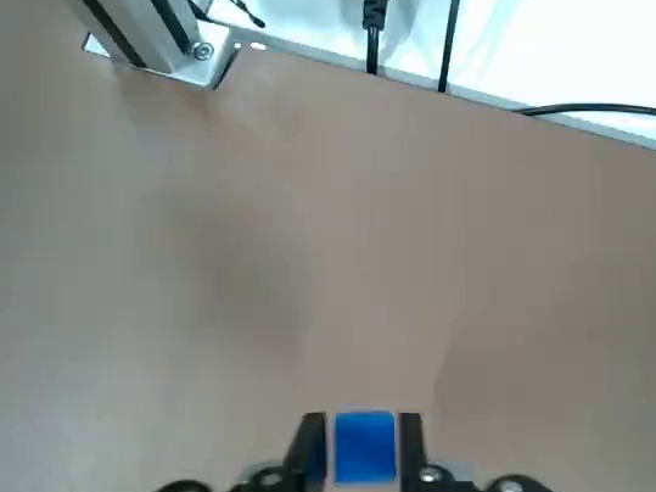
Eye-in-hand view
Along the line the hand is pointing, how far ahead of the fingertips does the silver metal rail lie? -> 96 millimeters.
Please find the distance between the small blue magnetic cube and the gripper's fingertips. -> 9 millimeters.
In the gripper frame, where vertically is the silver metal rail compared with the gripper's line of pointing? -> Up by 164 millimeters.
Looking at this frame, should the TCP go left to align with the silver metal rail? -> Yes.
